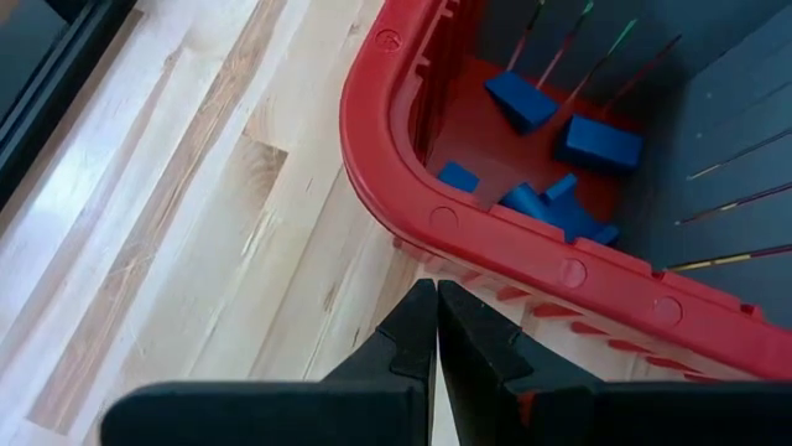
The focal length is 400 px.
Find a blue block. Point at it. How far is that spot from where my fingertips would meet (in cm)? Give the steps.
Where the fingertips would meet: pixel (436, 296), depth ≈ 11.0 cm
Blue block: pixel (526, 105), depth ≈ 34.0 cm
Ahead = object depth - fingertip depth = 34.0 - 11.0 = 23.0 cm
Right of the fingertips ≈ 9.8 cm
Down from the fingertips ≈ -12.2 cm
Straight-line distance = sqrt(ahead^2 + right^2 + down^2) = sqrt(23.0^2 + 9.8^2 + (-12.2)^2) = 27.8 cm
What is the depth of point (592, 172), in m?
0.345
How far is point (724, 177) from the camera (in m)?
0.229
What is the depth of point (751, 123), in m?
0.225
